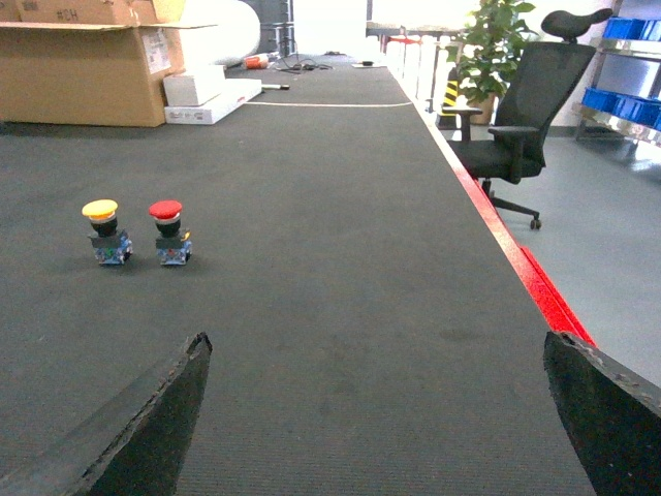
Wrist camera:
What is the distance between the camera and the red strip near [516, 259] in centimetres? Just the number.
57.0

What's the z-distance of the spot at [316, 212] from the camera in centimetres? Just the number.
68.8

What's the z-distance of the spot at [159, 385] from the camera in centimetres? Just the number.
7.8

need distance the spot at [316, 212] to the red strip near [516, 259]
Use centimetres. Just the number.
31.5

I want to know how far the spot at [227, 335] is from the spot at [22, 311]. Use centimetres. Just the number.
23.3

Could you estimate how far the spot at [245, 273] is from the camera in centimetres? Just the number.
52.0

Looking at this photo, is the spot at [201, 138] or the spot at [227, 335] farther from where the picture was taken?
spot at [201, 138]

